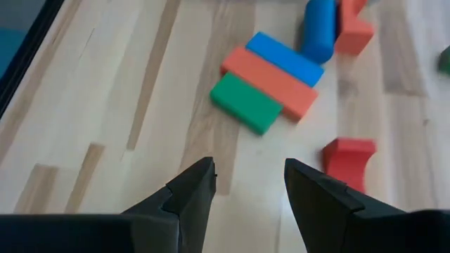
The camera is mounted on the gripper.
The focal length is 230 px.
> The red arch's position minus the fingertip position, in camera axes x right, y down, z forward, units of millimetres: what is it?
(81, 7, 64)
